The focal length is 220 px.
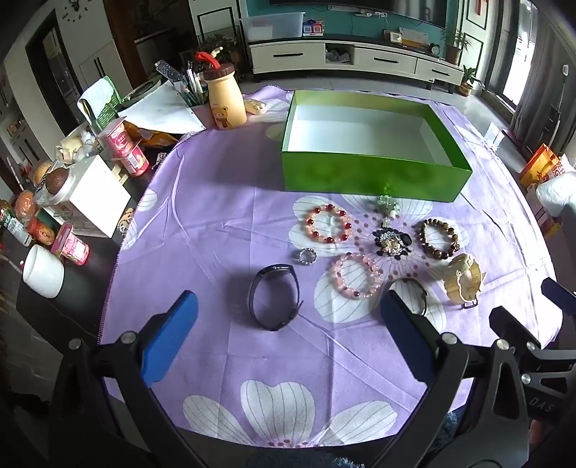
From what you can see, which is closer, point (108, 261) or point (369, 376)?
point (369, 376)

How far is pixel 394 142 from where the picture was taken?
37.0 centimetres

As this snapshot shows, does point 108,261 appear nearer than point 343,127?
Yes

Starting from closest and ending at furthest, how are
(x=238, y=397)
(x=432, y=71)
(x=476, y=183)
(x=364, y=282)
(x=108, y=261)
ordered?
(x=238, y=397), (x=364, y=282), (x=108, y=261), (x=476, y=183), (x=432, y=71)

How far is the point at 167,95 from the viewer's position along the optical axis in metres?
0.387

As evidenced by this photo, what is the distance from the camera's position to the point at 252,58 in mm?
1390

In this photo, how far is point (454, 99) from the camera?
1.463 metres

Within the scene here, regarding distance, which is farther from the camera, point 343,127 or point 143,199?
point 343,127

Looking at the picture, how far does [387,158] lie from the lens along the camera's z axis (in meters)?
0.242

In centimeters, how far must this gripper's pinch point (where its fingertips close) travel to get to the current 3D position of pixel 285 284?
12.0

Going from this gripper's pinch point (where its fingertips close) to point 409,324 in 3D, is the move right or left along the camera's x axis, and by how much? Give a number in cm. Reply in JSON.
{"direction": "right", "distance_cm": 5.1}

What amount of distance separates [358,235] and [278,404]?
0.729 feet

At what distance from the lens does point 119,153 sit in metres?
0.325

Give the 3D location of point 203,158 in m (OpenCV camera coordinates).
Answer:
(-0.160, -0.132, 0.383)

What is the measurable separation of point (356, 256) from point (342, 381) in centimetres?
14.5

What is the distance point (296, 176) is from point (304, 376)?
24.4 centimetres

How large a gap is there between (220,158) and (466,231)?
0.435 meters

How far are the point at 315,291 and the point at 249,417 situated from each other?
16.4 centimetres

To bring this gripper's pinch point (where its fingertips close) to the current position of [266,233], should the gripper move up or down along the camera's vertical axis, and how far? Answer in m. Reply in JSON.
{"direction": "up", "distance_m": 0.028}

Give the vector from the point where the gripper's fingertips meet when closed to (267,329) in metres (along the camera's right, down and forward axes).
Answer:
(-0.022, 0.073, 0.088)

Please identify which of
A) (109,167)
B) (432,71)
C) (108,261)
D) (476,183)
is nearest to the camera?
(108,261)

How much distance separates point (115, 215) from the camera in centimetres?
31.7

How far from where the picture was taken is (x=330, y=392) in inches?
6.97

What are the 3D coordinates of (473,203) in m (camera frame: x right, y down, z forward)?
(0.323, -0.043, 0.285)

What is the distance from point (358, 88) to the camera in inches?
57.20

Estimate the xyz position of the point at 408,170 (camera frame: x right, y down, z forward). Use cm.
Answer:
(15.6, -7.6, 25.1)

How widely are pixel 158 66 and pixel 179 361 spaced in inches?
24.58
